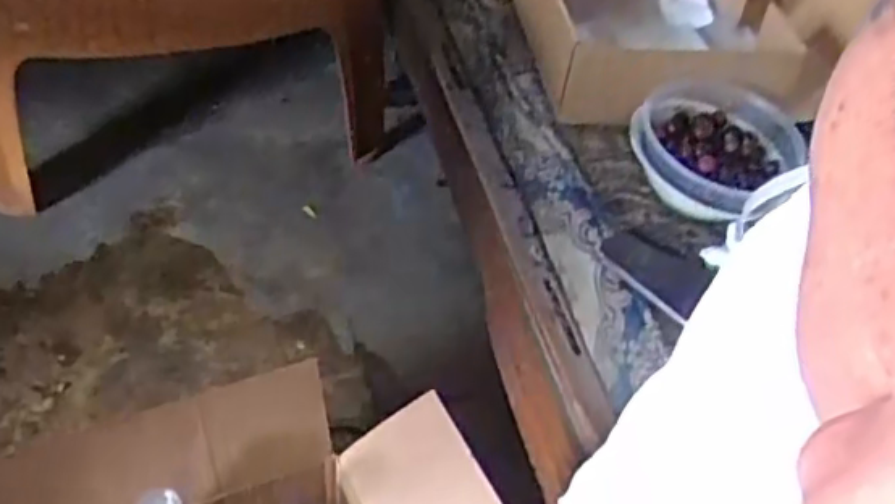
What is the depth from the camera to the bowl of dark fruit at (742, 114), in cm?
92.3
